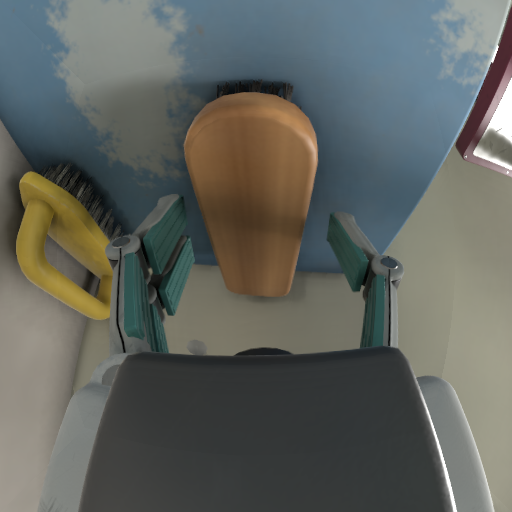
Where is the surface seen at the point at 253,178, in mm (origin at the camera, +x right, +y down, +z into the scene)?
(-1, -32, 102)

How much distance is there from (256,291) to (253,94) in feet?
0.515

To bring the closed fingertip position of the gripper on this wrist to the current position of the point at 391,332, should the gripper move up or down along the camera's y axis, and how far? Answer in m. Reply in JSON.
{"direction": "down", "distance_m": 0.033}

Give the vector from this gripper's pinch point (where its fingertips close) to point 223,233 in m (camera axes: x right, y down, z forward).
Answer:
(-0.020, -0.003, 0.007)

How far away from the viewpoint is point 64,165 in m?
0.142

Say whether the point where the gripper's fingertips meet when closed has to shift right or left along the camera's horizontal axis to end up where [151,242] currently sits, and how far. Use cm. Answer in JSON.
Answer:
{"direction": "left", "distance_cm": 4.2}

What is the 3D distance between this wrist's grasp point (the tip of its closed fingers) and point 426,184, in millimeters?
117

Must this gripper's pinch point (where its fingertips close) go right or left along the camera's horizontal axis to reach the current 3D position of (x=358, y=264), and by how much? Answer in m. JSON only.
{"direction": "right", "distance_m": 0.041}

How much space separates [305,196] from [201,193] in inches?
1.85

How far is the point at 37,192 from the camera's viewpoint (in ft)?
0.390

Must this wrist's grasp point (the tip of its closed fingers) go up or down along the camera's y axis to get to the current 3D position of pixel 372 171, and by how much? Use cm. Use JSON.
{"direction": "up", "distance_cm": 4.2}

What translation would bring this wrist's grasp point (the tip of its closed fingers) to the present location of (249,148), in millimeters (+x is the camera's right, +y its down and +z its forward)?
(-4, -31, -44)

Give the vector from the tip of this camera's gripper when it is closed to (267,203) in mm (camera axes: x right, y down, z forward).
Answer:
(4, -15, -18)

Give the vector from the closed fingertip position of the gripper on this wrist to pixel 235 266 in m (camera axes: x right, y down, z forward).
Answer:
(-0.016, 0.016, 0.040)

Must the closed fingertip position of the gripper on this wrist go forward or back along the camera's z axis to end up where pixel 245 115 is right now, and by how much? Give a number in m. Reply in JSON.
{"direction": "back", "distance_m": 0.056}

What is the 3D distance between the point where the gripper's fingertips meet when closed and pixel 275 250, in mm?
21

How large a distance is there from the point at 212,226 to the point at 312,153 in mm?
68

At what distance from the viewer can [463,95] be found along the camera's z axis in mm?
79

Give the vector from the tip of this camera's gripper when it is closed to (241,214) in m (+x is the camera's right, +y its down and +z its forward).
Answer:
(-0.009, -0.011, -0.009)

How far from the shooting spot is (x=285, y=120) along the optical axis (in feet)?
0.254
